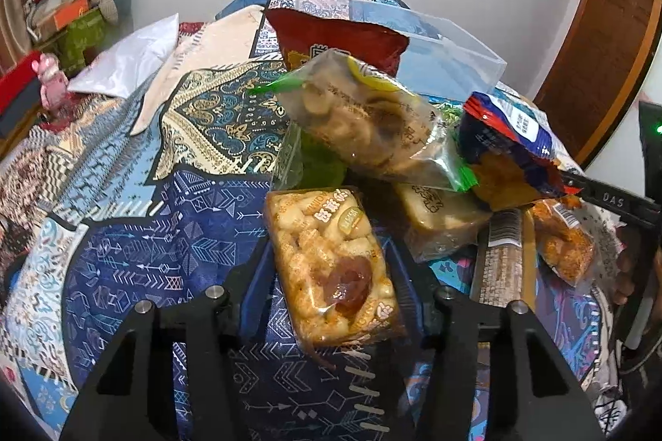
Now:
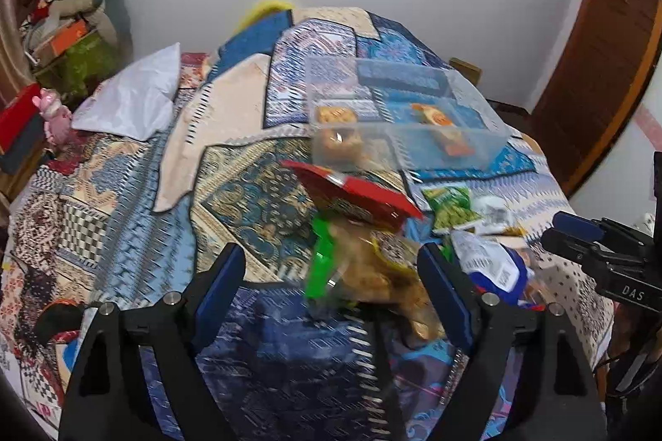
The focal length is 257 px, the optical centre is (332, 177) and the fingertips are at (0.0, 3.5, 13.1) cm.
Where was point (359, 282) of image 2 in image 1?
[333, 117]
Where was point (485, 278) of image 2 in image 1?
[499, 112]
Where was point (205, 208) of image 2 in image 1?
[178, 112]
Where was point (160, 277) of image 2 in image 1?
[116, 183]
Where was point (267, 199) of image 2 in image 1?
[244, 105]
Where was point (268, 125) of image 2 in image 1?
[255, 55]
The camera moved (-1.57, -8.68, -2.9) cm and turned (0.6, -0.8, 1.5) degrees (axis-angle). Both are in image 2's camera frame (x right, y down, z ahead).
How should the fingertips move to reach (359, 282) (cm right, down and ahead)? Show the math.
Same point in image 1: (333, 117)
Lens distortion: small
With the camera's turn undone = (333, 117) rotated by (-0.6, 0.8, -1.5) degrees = (335, 120)
Shift in y = 120 − 282 = -162 px
Pixels from centre = 120 − 177 = -57 px
Depth = (focal length × move down − pixels from centre × move ahead) ÷ shift = (257 × (-8.68) − (-57) × (-2.9)) ÷ (-162) = (-2230.76 − 165.3) ÷ (-162) = -2396.06 ÷ (-162) = 14.8 cm
Right of the camera ≈ 1.6 cm
Down from the camera ≈ 6.4 cm
From the fingertips = (right, down, depth) − fingertips = (1.6, 6.4, 14.8) − (0.0, 3.5, 13.1) = (1.6, 2.9, 1.7) cm
If I closed now, would that point be between the fingertips? no
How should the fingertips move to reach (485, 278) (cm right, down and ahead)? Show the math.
Same point in image 1: (499, 112)
Lens distortion: too large to triangulate
Depth by eye ≈ 11.9 cm
Right of the camera ≈ 8.7 cm
Down from the camera ≈ 5.8 cm
From the fingertips = (right, down, depth) − fingertips = (8.7, 5.8, 11.9) − (0.0, 3.5, 13.1) = (8.7, 2.3, -1.2) cm
If I closed now, would that point be between the fingertips? no
